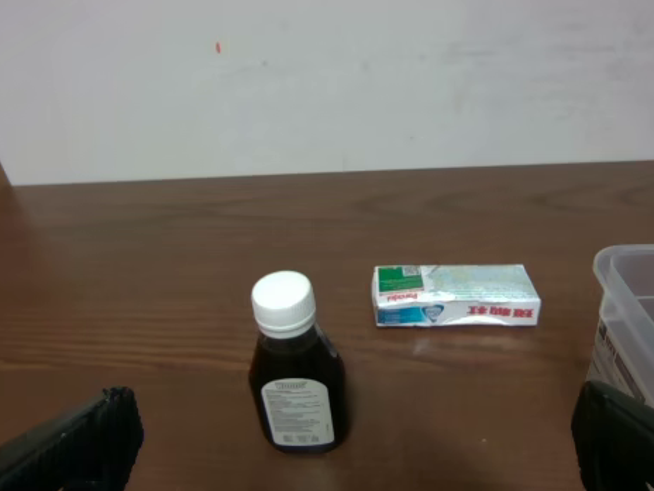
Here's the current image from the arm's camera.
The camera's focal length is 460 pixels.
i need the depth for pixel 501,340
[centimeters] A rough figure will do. about 33 centimeters
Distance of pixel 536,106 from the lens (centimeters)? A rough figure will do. about 53 centimeters
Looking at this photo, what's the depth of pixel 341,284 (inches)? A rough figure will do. about 16 inches
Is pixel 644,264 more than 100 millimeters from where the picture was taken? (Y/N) Y
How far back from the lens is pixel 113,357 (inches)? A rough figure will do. about 14 inches
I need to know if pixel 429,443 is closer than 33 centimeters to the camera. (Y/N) Y
